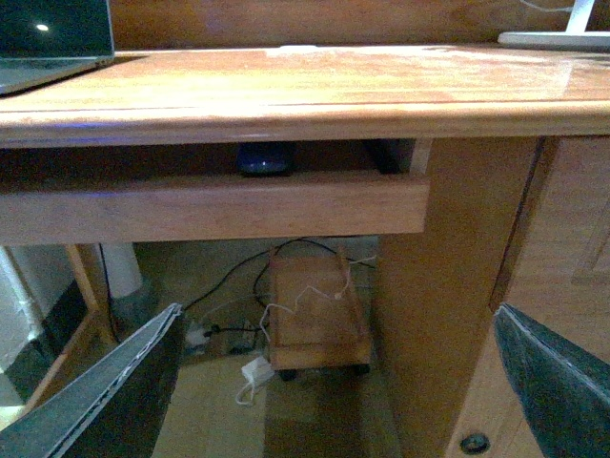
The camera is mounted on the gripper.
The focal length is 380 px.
pixel (171, 203) camera depth: 12 inches.
nearer to lens (pixel (190, 351) / the pull-out shelf at pixel (211, 204)): The pull-out shelf at pixel (211, 204).
camera-to-mouse at pixel (264, 160) distance: 12 inches.
farther of pixel (71, 224) and pixel (457, 72): Pixel (457, 72).
proximity winner pixel (114, 442) vs pixel (173, 122): Pixel (114, 442).
range to pixel (120, 125): 11 inches.
